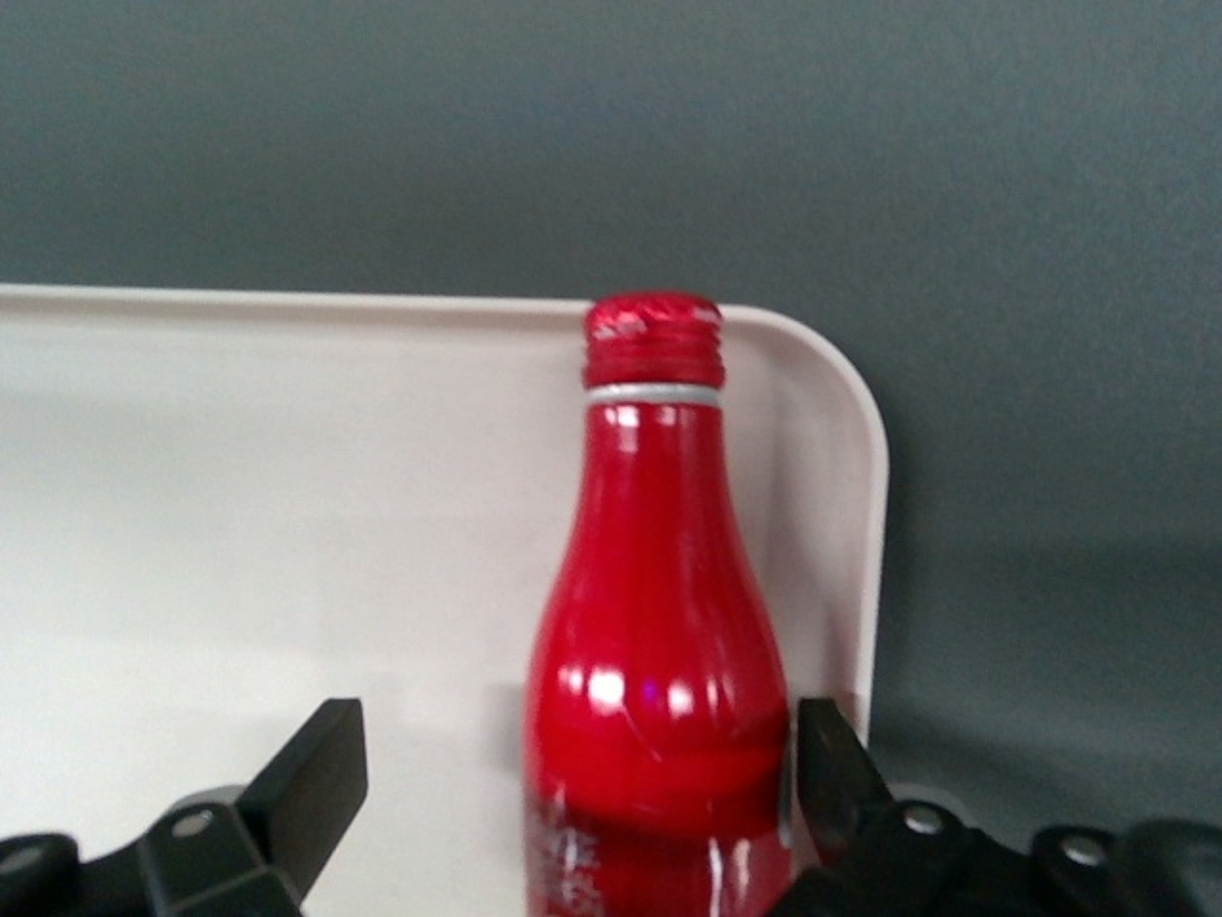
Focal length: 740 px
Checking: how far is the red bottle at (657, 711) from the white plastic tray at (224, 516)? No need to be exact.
Around 140 mm.
